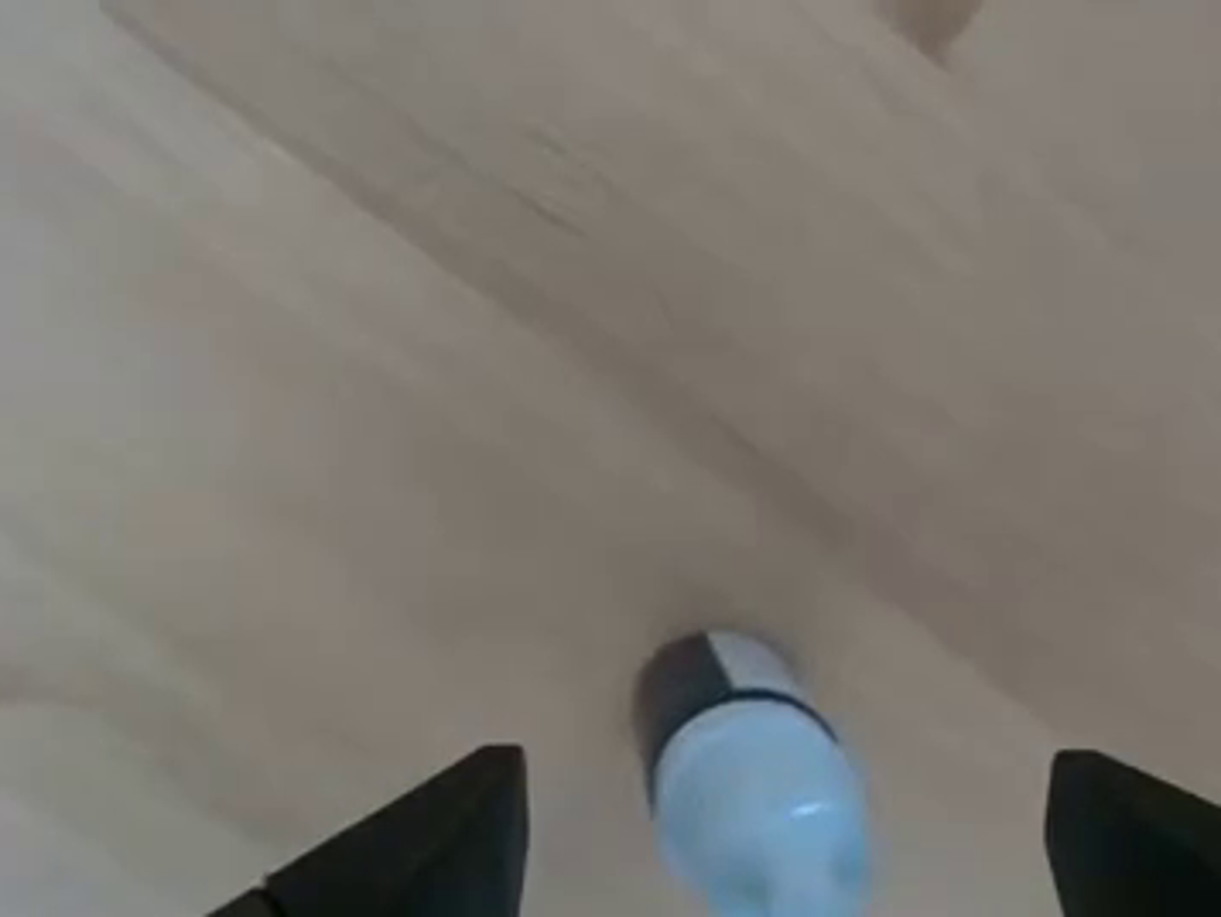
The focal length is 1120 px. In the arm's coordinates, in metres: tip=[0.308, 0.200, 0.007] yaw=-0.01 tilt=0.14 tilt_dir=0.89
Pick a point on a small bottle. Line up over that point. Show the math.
Small bottle: pixel (757, 792)
Spot straight below the gripper: (805, 801)
Error right in the image: about -0.007 m
Error up in the image: about 0.008 m
Image right, in the arm's axes = (cos(yaw), sin(yaw)) = (cos(-0.01), sin(-0.01)) = (1.000, -0.010)
Image up, in the arm's axes = (-sin(yaw), cos(yaw)) = (0.010, 1.000)
Move = error right * image right + error up * image up = -0.007 * (1.000, -0.010) + 0.008 * (0.010, 1.000) = (-0.007, 0.008) m
Target = tip + move = (0.308, 0.200) + (-0.007, 0.008) = (0.301, 0.208) m
Length of the move = sqrt((-0.007)^2 + 0.008^2) = 0.011 m
Lined up to begin with (within 0.02 m)? 0.011 < 0.02, so yes
